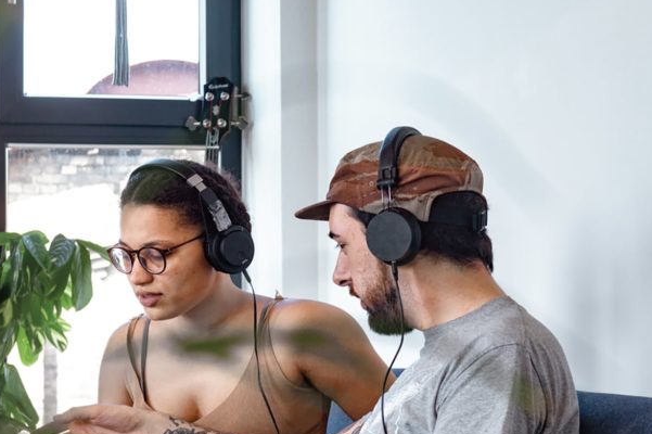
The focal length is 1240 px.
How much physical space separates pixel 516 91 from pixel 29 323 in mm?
1738

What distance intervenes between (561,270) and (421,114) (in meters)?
0.74

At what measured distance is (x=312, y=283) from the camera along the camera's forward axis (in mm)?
3626

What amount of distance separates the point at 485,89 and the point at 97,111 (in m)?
1.90

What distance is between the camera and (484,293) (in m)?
1.68

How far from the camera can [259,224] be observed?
3903mm

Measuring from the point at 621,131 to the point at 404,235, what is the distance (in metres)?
0.53

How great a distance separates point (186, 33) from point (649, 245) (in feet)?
8.51

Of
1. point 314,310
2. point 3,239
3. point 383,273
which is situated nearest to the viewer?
point 383,273

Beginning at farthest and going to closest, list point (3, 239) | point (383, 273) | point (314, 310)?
1. point (3, 239)
2. point (314, 310)
3. point (383, 273)

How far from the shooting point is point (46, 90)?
406cm

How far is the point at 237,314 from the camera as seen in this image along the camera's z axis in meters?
2.28

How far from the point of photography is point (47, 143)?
4.05 meters

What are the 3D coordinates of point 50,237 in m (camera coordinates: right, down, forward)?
(-0.89, 0.06, 3.95)

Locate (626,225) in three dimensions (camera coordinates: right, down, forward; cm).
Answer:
(47, 1, 199)

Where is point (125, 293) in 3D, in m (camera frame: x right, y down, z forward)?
(-0.66, 0.25, 4.05)

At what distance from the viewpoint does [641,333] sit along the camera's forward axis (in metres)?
1.93

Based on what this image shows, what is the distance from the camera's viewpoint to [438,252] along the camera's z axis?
170 centimetres

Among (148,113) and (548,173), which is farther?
(148,113)

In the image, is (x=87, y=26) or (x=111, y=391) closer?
(x=111, y=391)

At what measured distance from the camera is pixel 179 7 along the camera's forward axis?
4.22 m

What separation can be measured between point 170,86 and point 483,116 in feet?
6.33

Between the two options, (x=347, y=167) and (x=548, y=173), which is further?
(x=548, y=173)
